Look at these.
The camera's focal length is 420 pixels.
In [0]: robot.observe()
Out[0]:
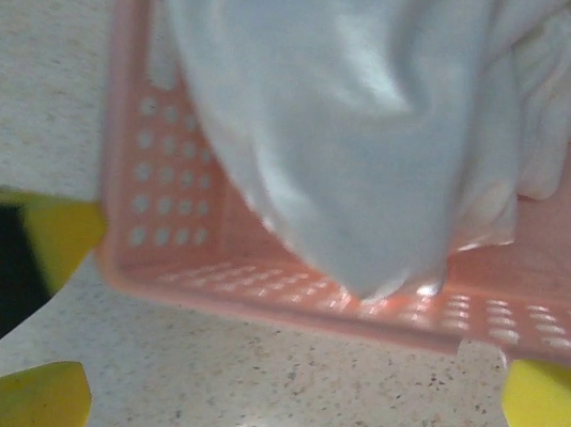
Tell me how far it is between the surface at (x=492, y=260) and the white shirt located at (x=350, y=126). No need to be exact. 101 millimetres
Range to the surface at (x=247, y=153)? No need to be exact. 162 millimetres
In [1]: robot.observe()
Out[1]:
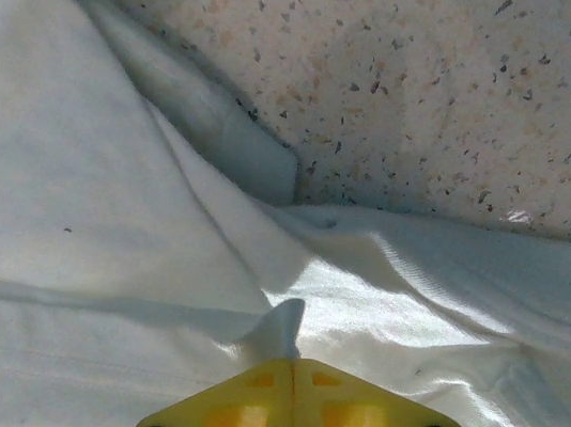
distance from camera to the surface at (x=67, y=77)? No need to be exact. 124 millimetres
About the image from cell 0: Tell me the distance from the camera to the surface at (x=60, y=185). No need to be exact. 308 millimetres
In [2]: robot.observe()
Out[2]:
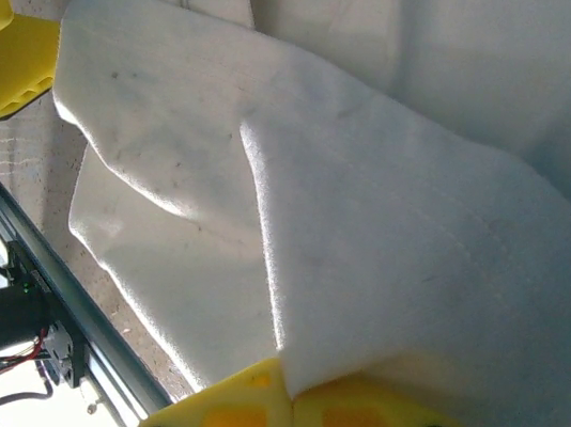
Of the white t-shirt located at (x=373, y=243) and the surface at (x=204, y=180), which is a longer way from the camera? The surface at (x=204, y=180)
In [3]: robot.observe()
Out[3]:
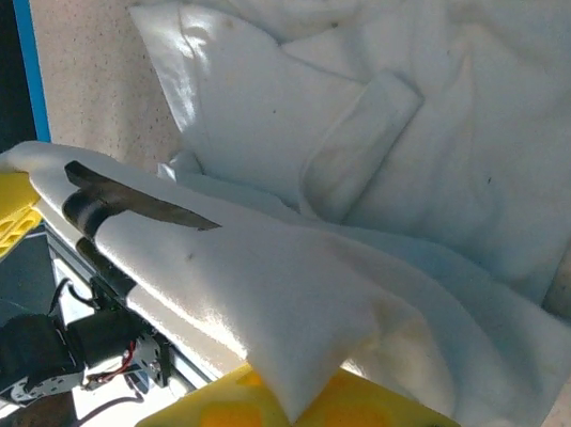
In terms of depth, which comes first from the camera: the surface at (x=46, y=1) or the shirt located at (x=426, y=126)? The shirt located at (x=426, y=126)
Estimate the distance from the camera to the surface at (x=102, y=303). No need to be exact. 564 millimetres
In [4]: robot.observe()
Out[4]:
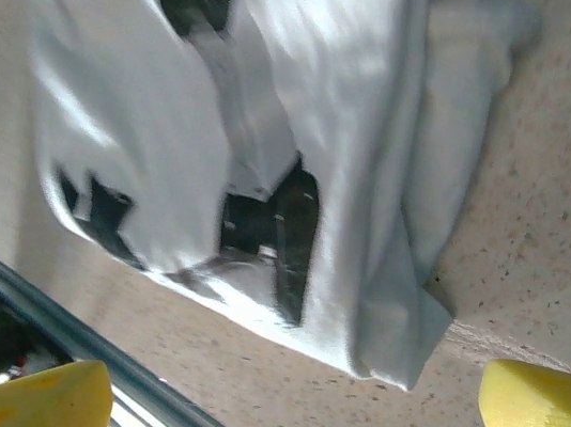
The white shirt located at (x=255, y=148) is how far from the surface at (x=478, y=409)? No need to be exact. 166 millimetres
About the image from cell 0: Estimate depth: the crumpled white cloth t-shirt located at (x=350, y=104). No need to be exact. 145 millimetres
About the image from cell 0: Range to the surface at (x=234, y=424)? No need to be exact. 243 millimetres
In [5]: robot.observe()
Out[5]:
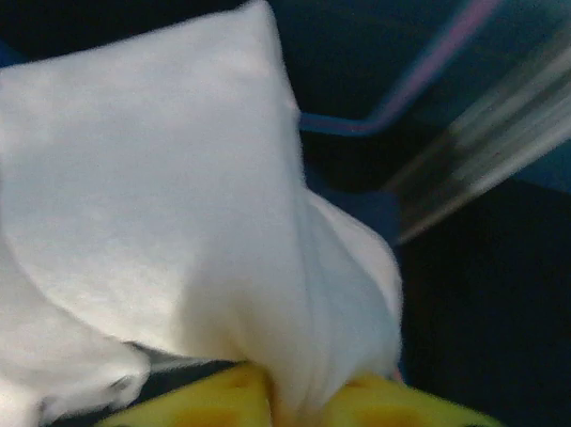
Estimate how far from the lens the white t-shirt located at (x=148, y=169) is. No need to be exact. 126 millimetres
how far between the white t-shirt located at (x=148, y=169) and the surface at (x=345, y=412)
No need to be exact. 90 millimetres
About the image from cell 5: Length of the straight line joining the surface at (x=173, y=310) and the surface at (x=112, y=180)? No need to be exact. 45 millimetres
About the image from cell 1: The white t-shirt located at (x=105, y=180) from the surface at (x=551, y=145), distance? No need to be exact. 132 millimetres
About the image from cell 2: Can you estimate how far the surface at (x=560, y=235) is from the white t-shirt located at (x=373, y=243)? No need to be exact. 46 millimetres
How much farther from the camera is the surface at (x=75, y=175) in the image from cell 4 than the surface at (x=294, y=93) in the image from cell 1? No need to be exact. 157 millimetres
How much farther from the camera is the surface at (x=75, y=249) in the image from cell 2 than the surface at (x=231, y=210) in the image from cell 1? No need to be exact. 236 millimetres
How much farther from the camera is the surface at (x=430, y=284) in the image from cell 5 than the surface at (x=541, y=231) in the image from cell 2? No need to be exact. 271 millimetres
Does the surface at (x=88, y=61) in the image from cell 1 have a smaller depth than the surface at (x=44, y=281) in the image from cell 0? Yes
